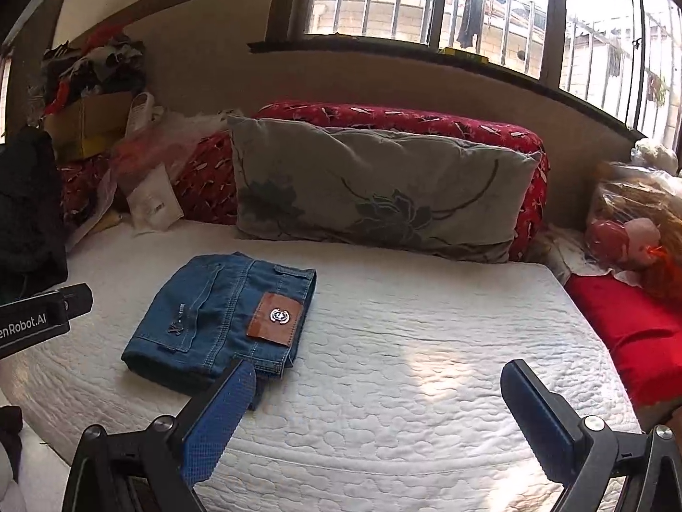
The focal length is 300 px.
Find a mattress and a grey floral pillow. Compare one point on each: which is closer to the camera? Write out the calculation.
Mattress: pixel (386, 452), depth ≈ 27.1 cm
Grey floral pillow: pixel (431, 194), depth ≈ 57.0 cm
Depths: 27.1 < 57.0
Answer: mattress
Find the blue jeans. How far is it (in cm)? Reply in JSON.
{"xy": [191, 333], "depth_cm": 30.9}
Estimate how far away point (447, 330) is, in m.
0.440
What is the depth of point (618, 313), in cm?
55.2
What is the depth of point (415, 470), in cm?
25.5
